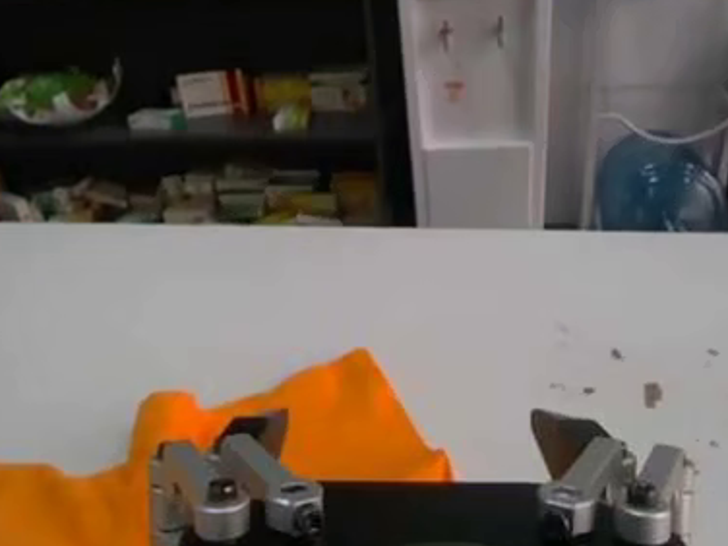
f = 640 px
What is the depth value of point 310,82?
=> roughly 1.678 m
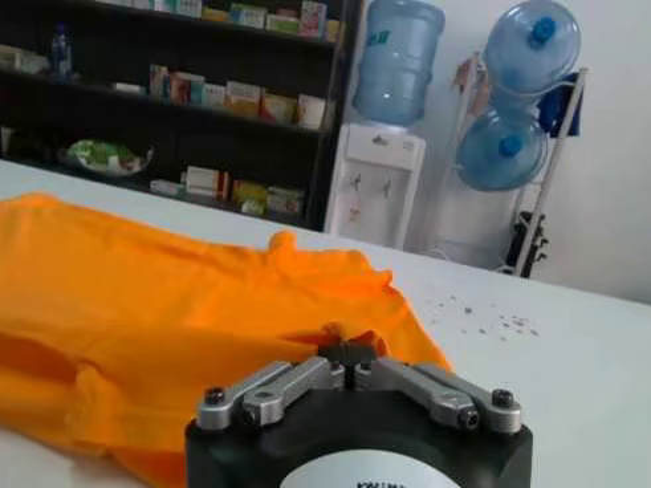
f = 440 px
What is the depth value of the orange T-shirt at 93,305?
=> roughly 0.368 m
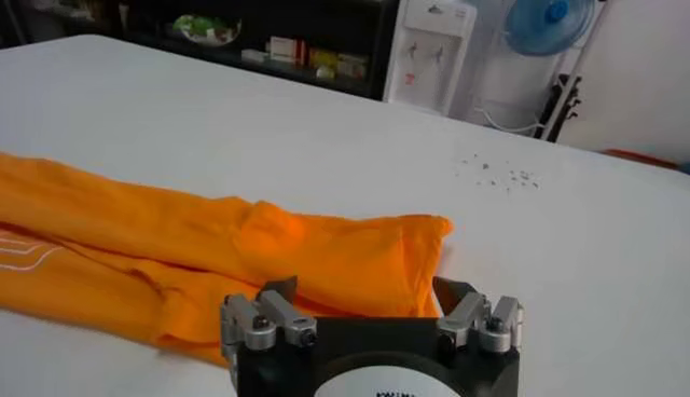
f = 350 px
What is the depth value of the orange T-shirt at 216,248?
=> roughly 0.317 m
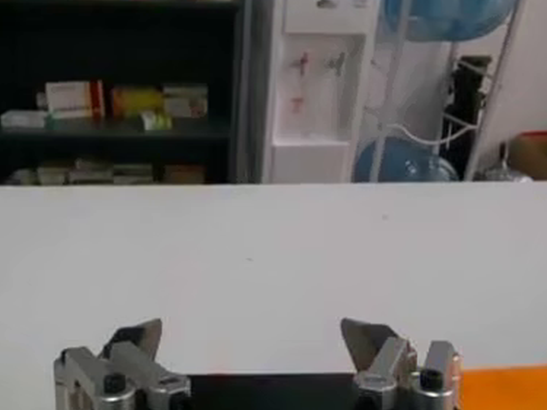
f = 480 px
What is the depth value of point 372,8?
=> roughly 1.322 m
